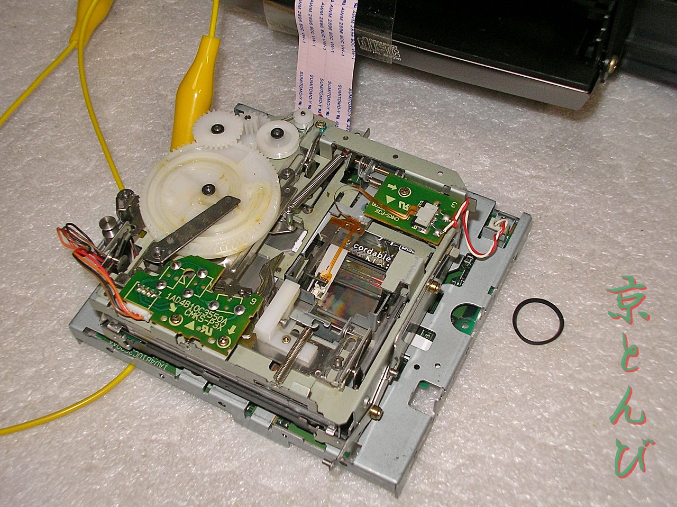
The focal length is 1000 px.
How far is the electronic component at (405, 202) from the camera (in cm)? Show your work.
Endpoints: (375, 192), (448, 224)
Real span ~ 2.7 cm
Span in the image = sqrt((448 - 375)**2 + (224 - 192)**2) = 80 px
Distance = focal length * real span / span in the image = 1000 * 2.7 / 80 = 33.8 cm
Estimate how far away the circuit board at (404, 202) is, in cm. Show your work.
Endpoints: (375, 192), (448, 223)
Real span ~ 2.7 cm
Span in the image = sqrt((448 - 375)**2 + (223 - 192)**2) = 79 px
Distance = focal length * real span / span in the image = 1000 * 2.7 / 79 = 34.2 cm
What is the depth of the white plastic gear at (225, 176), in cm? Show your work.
Endpoints: (140, 201), (280, 201)
Real span ~ 4.8 cm
Span in the image = 280 - 140 = 140 px
Distance = focal length * real span / span in the image = 1000 * 4.8 / 140 = 34.3 cm
